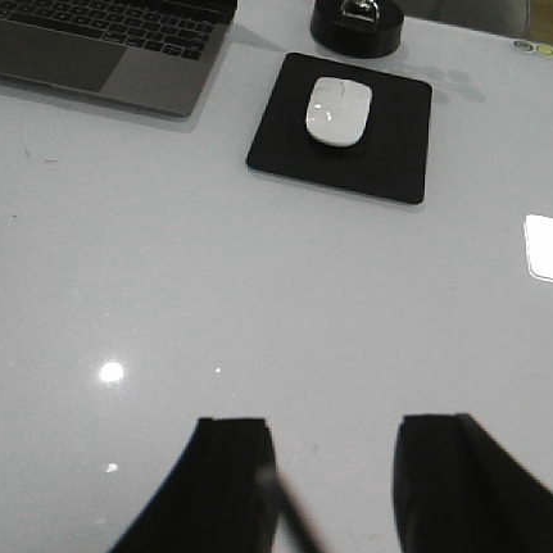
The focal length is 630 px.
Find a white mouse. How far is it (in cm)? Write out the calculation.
Pixel: (340, 102)
Opposite edges: (308, 104), (366, 119)
Apparent span = √((366 - 308)² + (119 - 104)²) = 60 px
True span ≈ 5.8 cm
Depth = focal length · true span / apparent span = 630 · 5.8 / 60 = 60.9 cm
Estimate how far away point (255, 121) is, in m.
0.61
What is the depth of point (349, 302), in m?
0.48
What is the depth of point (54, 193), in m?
0.51
